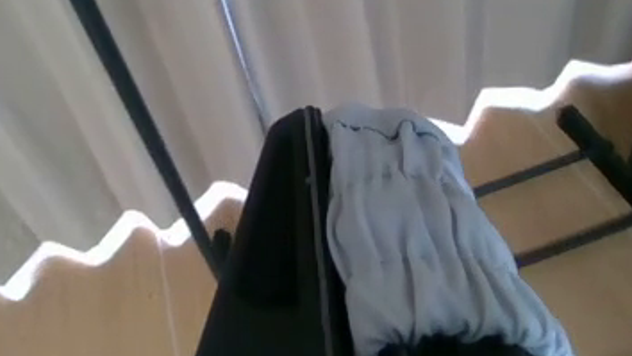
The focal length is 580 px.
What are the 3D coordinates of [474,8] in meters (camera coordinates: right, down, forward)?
(0.270, -0.292, 1.004)

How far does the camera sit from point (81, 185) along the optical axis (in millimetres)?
1039

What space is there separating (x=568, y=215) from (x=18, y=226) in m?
1.014

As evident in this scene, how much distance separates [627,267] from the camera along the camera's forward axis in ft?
3.250

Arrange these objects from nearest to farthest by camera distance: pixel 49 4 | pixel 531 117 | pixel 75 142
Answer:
pixel 49 4
pixel 75 142
pixel 531 117

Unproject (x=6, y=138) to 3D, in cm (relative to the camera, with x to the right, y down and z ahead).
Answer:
(-50.8, -6.4, 92.1)

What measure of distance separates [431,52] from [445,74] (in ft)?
0.216

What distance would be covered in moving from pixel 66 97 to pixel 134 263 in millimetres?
374

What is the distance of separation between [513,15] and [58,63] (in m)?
0.774

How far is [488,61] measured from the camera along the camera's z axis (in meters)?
1.107

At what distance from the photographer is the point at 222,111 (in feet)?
3.296

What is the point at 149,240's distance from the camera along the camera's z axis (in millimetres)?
1155

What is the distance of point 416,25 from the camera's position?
99.6cm

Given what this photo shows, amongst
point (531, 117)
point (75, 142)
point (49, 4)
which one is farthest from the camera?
point (531, 117)

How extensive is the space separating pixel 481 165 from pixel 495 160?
0.096ft

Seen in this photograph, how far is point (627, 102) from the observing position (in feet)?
3.900

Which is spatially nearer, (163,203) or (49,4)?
(49,4)

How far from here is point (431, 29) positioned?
1.012 metres

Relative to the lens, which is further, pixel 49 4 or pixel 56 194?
pixel 56 194

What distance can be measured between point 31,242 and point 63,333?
19.5 cm

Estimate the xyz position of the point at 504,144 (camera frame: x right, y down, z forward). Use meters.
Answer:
(0.373, -0.069, 1.178)

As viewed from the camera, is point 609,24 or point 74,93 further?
point 609,24

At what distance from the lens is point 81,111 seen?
36.47 inches
